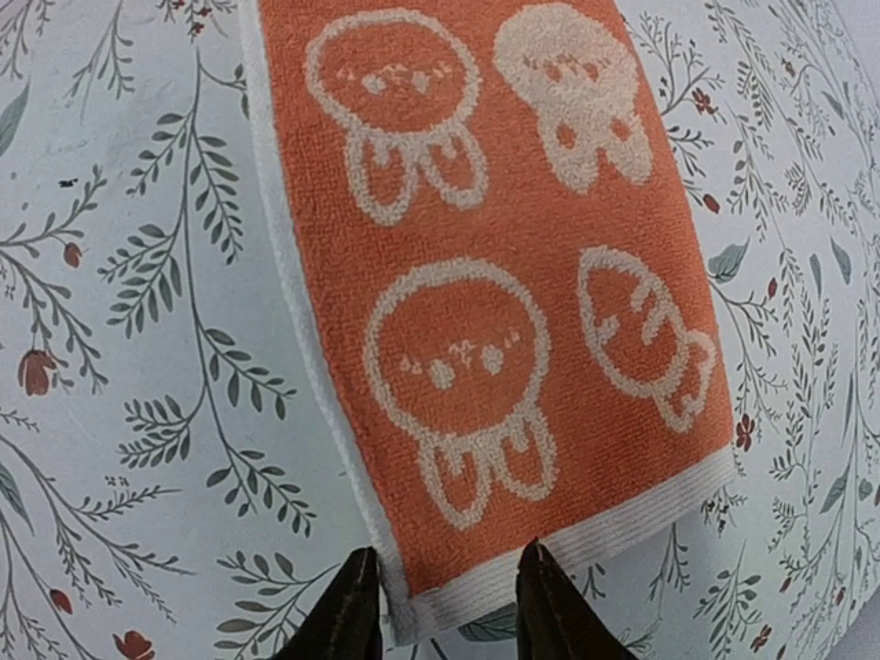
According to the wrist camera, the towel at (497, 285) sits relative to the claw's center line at 5 cm up.
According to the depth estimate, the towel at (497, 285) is 12 cm from the camera.
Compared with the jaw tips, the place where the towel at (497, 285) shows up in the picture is higher.
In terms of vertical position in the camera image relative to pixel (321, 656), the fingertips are further up.
